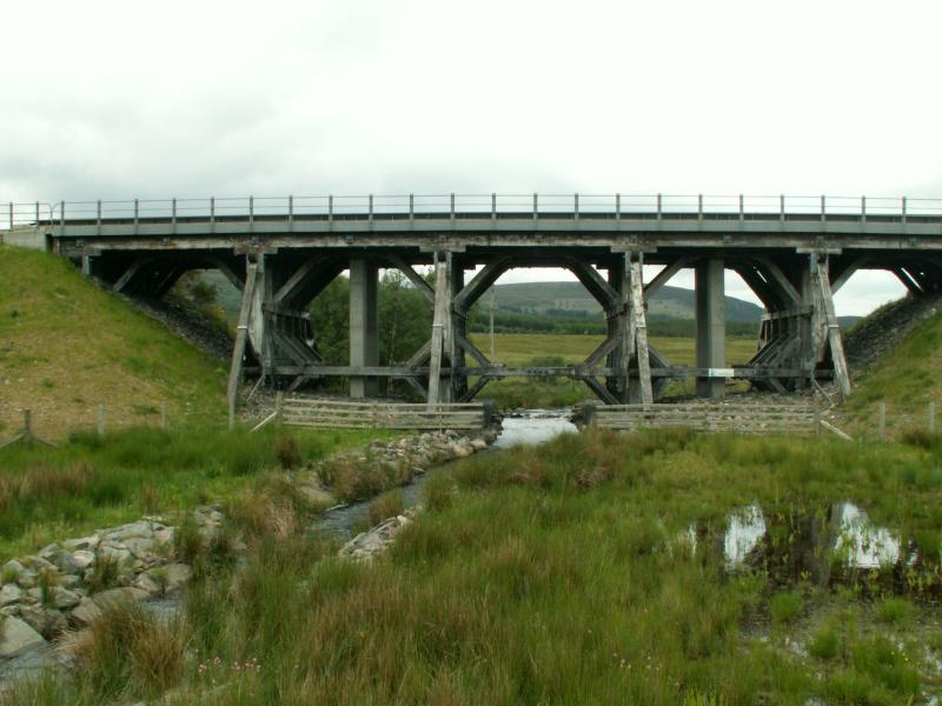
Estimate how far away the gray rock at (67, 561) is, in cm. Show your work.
Edges: (52, 562), (80, 562)
Physical span ≈ 32.2 cm
Apparent span = 80 - 52 = 28 px
Focal length ≈ 700 px
Depth = focal length · physical span / apparent span = 700 · 32.2 / 28 = 805.0 cm
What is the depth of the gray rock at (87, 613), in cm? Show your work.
Edges: (94, 602), (74, 622)
Physical span ≈ 28.7 cm
Apparent span = √((94 - 74)² + (622 - 602)²) = 28 px
Depth = focal length · physical span / apparent span = 700 · 28.7 / 28 = 717.5 cm
